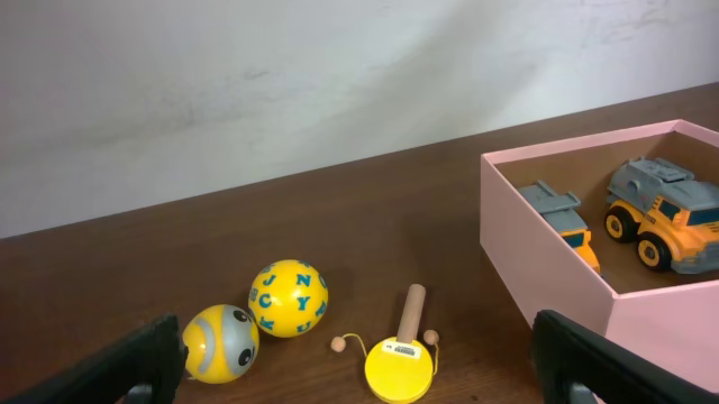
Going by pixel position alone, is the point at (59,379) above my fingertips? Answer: no
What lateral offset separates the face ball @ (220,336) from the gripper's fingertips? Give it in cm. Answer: left by 10.0 centimeters
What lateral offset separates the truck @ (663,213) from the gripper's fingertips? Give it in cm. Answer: right by 24.9 centimeters
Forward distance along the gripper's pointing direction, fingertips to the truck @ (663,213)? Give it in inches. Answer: 7.6 inches
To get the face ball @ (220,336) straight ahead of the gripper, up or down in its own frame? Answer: down
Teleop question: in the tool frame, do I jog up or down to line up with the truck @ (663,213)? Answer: down
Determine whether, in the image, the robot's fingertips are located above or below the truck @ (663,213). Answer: below
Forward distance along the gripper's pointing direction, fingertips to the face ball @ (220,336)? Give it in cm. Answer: 12.1 centimeters
